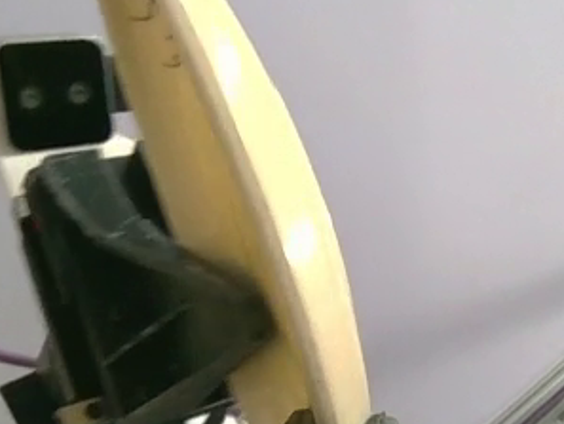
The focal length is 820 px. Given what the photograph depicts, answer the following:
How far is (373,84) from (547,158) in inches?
8.31

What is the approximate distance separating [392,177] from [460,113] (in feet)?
0.336

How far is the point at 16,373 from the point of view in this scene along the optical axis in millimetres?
809

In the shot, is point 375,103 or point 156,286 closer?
point 156,286

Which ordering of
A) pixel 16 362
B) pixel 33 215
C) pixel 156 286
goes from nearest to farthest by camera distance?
pixel 156 286
pixel 33 215
pixel 16 362

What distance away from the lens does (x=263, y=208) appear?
0.398 feet

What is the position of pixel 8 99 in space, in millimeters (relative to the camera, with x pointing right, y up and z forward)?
(-102, 41, 329)

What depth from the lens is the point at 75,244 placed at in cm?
29.0

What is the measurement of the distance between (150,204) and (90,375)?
0.213 ft

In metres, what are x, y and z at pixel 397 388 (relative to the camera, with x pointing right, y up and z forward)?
(0.124, -0.188, 0.855)

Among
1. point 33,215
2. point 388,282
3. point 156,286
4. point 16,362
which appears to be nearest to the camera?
point 156,286

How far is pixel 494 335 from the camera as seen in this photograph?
0.871 metres

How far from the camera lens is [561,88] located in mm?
886

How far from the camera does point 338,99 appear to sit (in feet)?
2.798

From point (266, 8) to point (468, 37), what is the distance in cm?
21.3

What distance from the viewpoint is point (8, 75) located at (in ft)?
1.076

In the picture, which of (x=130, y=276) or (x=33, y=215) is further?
(x=33, y=215)

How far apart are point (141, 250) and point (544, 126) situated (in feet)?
2.318

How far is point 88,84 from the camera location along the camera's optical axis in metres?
0.342

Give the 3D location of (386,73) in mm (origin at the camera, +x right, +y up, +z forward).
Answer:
(110, 143, 860)

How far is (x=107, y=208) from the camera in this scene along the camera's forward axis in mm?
290

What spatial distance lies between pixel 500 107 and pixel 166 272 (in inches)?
27.12
